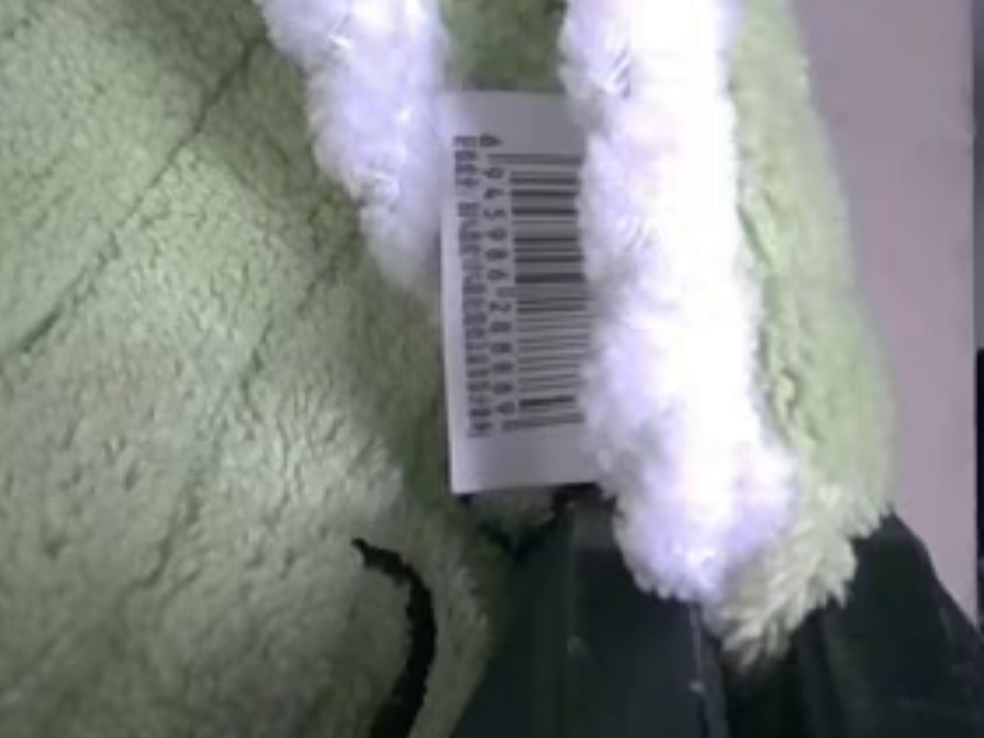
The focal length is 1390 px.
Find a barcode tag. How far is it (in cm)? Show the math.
Location: (516, 295)
Edge pixels: (511, 94), (520, 486)
Span in the image = √((520 − 511)² + (486 − 94)²) = 392 px
True span ≈ 2.5 cm
Distance from the camera = focal length × true span / span in the image = 1390 × 2.5 / 392 = 8.9 cm
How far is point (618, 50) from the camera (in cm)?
7.6
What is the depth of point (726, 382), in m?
0.07
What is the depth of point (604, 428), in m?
0.07
